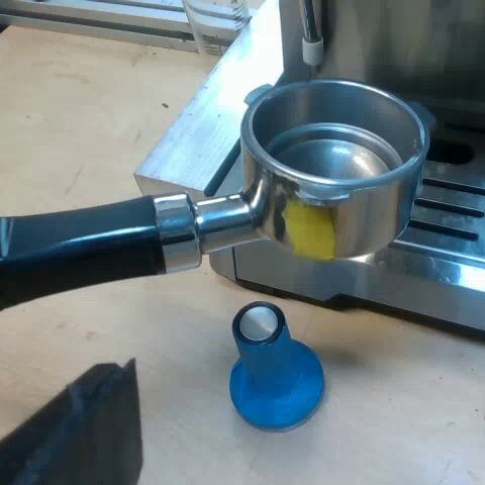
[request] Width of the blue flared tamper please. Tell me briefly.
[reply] 4.7 cm wide.
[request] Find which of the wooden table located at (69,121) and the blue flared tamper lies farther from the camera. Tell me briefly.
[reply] The wooden table, I'd say.
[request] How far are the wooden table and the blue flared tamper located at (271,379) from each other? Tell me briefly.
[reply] 31.3 cm or so.
